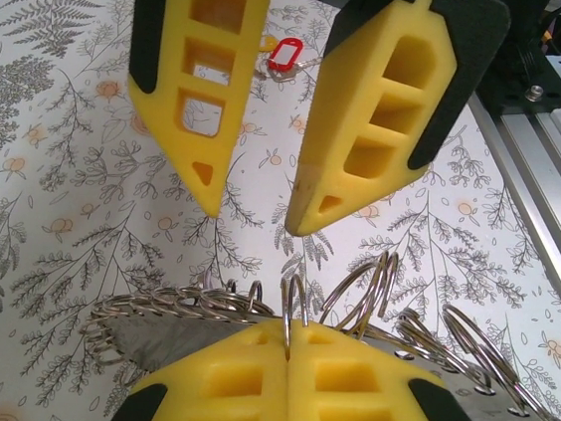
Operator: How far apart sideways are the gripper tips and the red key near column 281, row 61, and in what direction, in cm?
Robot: left 0.1 centimeters
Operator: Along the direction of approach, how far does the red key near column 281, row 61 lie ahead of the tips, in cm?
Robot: 29.3 centimeters
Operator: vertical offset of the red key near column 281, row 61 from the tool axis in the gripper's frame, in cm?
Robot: up 3.0 centimeters
